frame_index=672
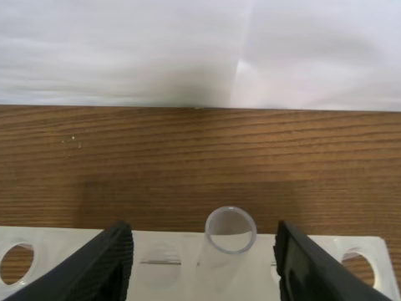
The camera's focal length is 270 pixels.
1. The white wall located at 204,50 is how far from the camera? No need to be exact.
8 inches, roughly.
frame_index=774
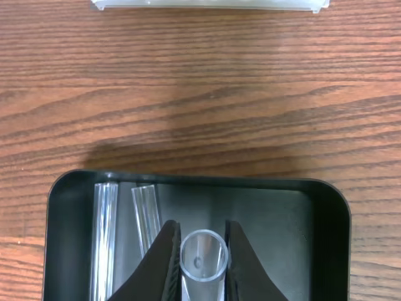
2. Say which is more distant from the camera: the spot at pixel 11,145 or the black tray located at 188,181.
Probably the spot at pixel 11,145.
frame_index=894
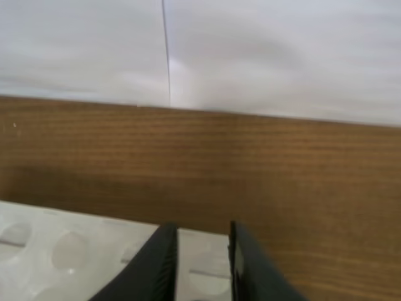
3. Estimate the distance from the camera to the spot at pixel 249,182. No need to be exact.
10 inches from the camera.
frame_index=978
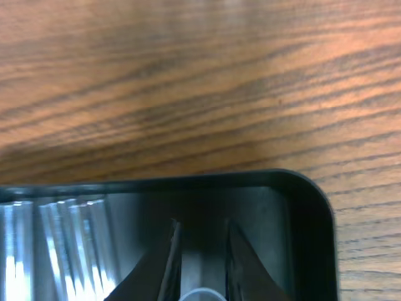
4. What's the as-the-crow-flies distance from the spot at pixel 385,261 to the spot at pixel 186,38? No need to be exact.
The distance is about 7 inches.
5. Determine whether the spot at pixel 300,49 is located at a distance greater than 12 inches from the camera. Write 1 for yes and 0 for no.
0
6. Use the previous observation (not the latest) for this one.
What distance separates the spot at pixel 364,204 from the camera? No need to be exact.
I'd say 9 inches.
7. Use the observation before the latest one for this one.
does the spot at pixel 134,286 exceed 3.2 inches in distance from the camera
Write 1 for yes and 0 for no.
0
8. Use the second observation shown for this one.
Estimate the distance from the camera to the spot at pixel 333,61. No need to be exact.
8 inches or so.
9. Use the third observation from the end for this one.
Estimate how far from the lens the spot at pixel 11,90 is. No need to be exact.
9 inches from the camera.
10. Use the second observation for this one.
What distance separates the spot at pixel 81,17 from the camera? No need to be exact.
That's 9 inches.
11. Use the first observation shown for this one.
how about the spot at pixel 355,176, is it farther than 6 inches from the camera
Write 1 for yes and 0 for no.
1
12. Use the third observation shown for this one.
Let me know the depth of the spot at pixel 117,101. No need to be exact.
The depth is 11 inches.
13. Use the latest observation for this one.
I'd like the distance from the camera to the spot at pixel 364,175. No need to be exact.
I'd estimate 6 inches.
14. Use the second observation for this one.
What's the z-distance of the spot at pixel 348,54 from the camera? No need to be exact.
The camera is 8 inches from the spot at pixel 348,54.
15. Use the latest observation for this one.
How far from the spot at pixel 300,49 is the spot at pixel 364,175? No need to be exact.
~3 inches
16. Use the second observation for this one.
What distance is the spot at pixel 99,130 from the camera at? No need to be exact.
Around 9 inches.
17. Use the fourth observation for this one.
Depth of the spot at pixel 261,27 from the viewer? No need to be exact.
About 6 inches from the camera.
